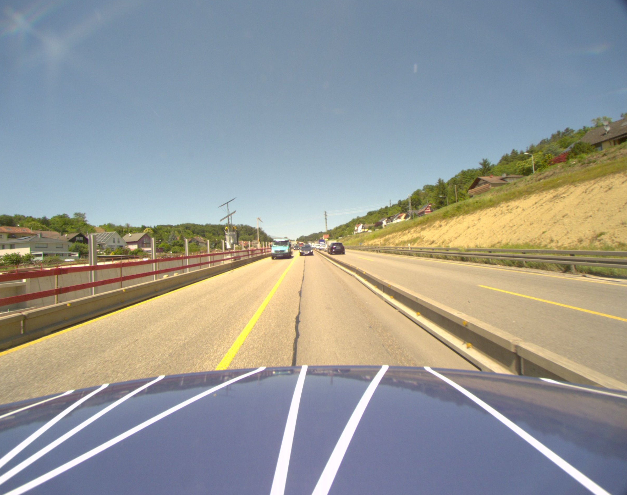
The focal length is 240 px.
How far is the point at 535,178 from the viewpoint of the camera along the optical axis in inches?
1433

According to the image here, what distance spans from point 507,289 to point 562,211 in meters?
14.8

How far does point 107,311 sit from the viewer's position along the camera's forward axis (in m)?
5.83

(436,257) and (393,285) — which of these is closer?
(393,285)

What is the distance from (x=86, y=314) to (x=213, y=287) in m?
4.73

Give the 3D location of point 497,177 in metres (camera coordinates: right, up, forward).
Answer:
(56.48, 21.52, 75.68)

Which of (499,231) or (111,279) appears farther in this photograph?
(111,279)

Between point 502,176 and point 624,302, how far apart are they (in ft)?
296

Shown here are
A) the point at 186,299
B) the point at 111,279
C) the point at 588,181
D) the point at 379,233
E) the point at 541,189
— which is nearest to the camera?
the point at 186,299

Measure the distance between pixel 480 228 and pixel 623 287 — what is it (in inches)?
699

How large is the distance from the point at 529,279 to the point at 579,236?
8251 mm

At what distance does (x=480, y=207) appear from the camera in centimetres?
2857

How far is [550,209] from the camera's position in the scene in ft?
60.4

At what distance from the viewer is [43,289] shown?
27.8 meters

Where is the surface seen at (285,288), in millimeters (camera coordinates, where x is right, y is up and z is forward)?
(-1084, -1540, 8848)

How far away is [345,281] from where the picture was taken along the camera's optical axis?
10282mm

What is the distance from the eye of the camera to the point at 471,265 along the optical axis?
14630 millimetres

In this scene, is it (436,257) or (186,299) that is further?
(436,257)

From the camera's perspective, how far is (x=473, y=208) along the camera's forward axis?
2986 centimetres

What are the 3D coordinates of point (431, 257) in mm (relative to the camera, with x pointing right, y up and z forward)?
(9539, -846, 19838)

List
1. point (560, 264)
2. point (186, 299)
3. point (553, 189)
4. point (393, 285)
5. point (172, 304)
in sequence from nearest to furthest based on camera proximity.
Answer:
point (172, 304), point (186, 299), point (393, 285), point (560, 264), point (553, 189)

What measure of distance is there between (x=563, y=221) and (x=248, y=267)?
2149 centimetres

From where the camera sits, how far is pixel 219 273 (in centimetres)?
1337
